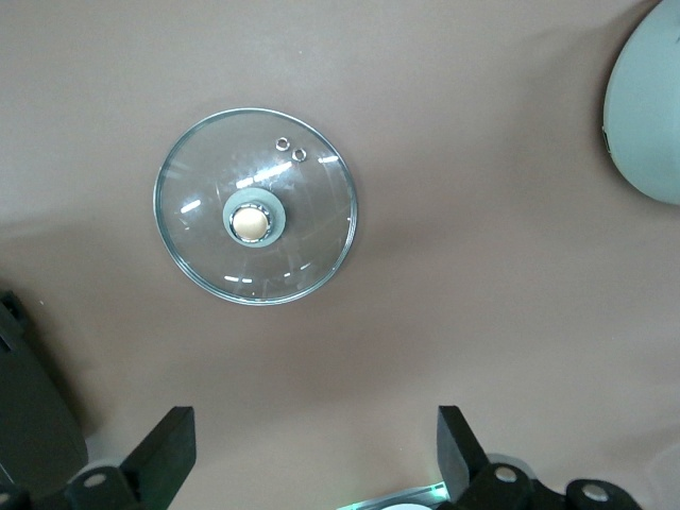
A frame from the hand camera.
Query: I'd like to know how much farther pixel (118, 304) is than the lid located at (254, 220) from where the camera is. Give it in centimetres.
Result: About 8 cm.
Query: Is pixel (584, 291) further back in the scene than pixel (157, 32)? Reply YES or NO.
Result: YES
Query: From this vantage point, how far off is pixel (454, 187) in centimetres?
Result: 50 cm.
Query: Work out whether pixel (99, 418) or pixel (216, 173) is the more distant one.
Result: The farther one is pixel (99, 418).
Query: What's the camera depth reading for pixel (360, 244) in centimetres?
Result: About 52 cm.
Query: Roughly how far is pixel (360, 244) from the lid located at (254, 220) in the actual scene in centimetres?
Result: Best guess: 14 cm.
